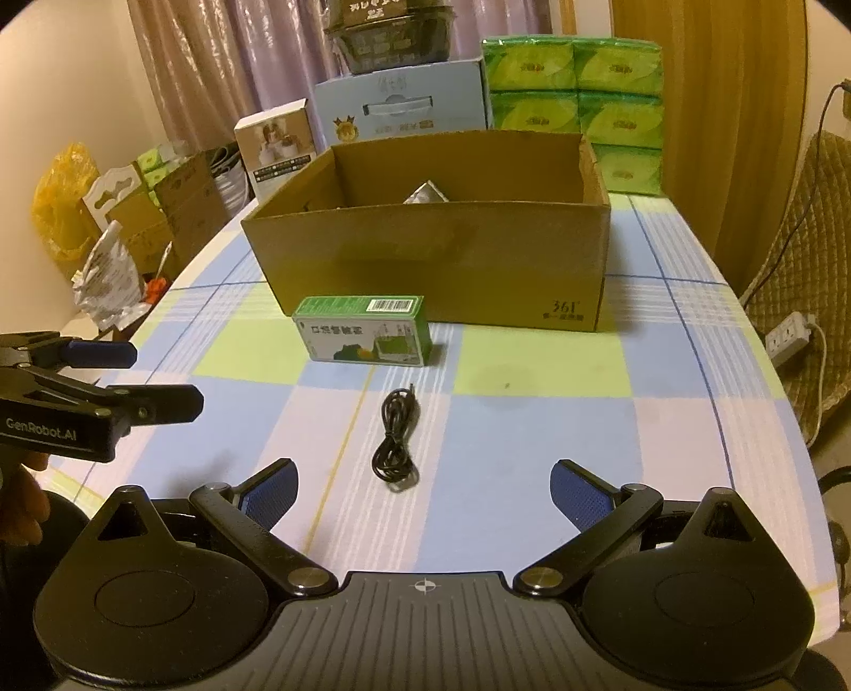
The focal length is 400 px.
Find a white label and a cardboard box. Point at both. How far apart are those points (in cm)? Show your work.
White label: pixel (376, 305), depth ≈ 32.7 cm
Cardboard box: pixel (515, 248), depth ≈ 30.0 cm
Difference in the image plane ≈ 12.0 cm
Depth difference = 32.7 − 30.0 = 2.7 cm
Distance = √(difference in the image plane² + depth difference²) = √(12.0² + 2.7²) = 12.3 cm
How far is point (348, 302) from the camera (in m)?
0.338
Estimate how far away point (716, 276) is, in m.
0.376
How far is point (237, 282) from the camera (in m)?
0.518
